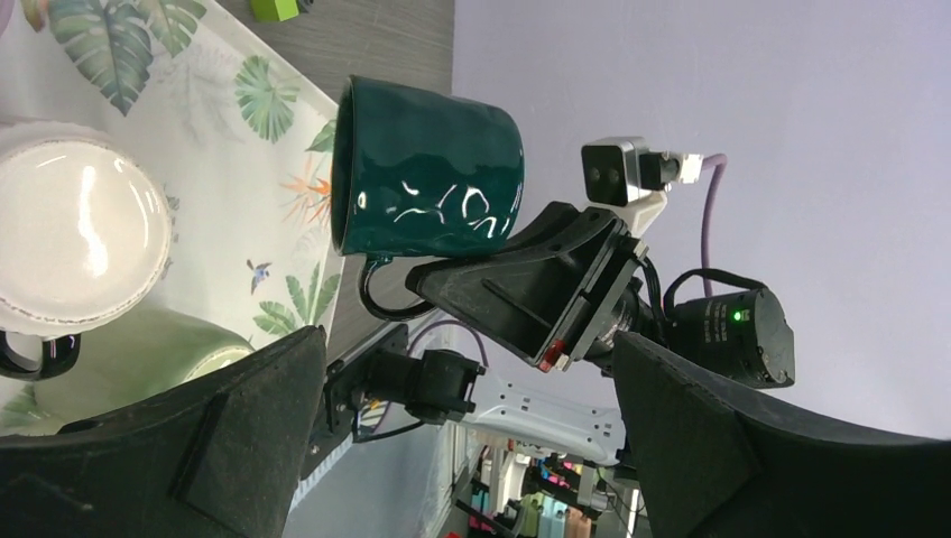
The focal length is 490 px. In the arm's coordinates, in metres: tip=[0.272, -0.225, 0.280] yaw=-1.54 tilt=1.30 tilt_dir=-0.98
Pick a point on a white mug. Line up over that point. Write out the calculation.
White mug: pixel (84, 206)
Spot straight below the gripper: (95, 275)
Error right in the picture ≈ 0.002 m
Error up in the picture ≈ 0.028 m
Picture right, in the arm's axes = (cos(yaw), sin(yaw)) = (cos(-1.54), sin(-1.54)) = (0.031, -1.000)
Picture up, in the arm's axes = (-sin(yaw), cos(yaw)) = (1.000, 0.031)
Move = error right · picture right + error up · picture up = 0.002 · (0.031, -1.000) + 0.028 · (1.000, 0.031) = (0.028, -0.001) m
Goal = tip + move = (0.272, -0.225) + (0.028, -0.001) = (0.300, -0.226) m
Distance to move = √(0.028² + (-0.001)²) = 0.028 m
Lined up already (within 0.02 m)? 0.028 ≥ 0.02, so no
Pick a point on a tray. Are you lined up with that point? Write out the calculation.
Tray: pixel (149, 70)
Spot straight below the gripper: (95, 275)
Error right in the picture ≈ 0.121 m
Error up in the picture ≈ 0.086 m
Picture right, in the arm's axes = (cos(yaw), sin(yaw)) = (cos(-1.54), sin(-1.54)) = (0.031, -1.000)
Picture up, in the arm's axes = (-sin(yaw), cos(yaw)) = (1.000, 0.031)
Move = error right · picture right + error up · picture up = 0.121 · (0.031, -1.000) + 0.086 · (1.000, 0.031) = (0.090, -0.118) m
Goal = tip + move = (0.272, -0.225) + (0.090, -0.118) = (0.362, -0.343) m
Distance to move = √(0.090² + (-0.118)²) = 0.148 m
Lined up (within 0.02 m)? 0.148 ≥ 0.02, so no
